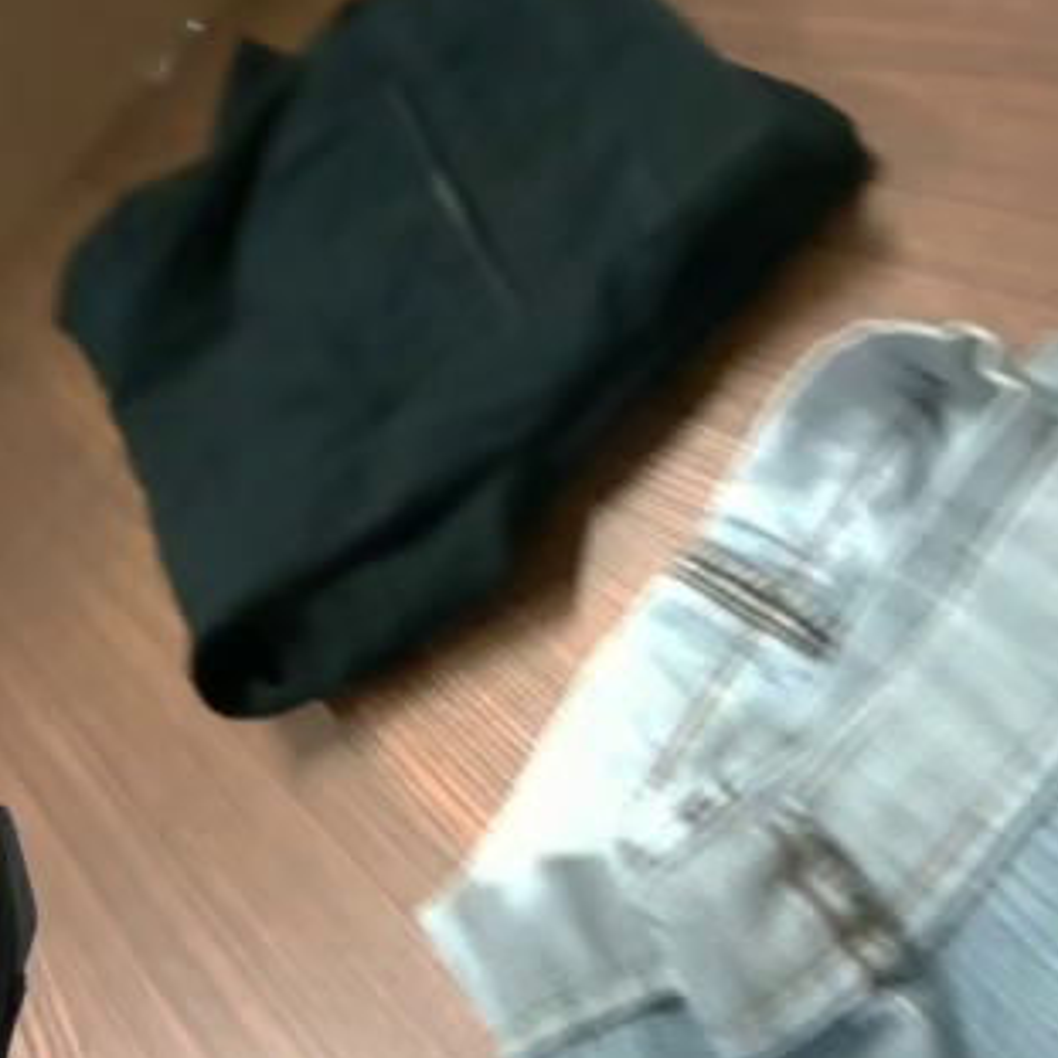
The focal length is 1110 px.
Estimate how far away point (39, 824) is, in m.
0.381
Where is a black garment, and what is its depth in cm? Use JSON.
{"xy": [508, 188], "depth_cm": 37.2}
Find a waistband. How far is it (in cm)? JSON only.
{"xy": [736, 886], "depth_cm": 18.9}
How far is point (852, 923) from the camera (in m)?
0.181
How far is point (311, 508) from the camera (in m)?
0.331
